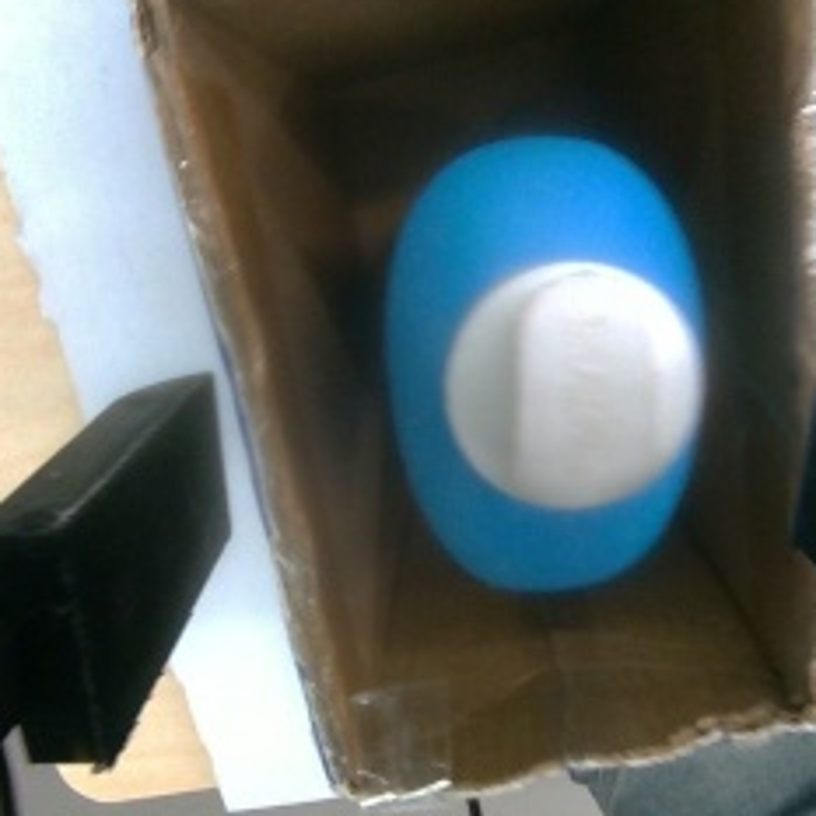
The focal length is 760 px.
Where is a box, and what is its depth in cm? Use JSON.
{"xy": [271, 411], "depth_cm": 13.3}
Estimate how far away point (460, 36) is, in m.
0.224
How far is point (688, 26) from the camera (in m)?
0.153
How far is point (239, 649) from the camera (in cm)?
33.1
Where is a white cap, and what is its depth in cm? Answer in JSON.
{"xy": [576, 383], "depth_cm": 10.0}
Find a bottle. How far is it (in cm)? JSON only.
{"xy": [541, 239], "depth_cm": 10.8}
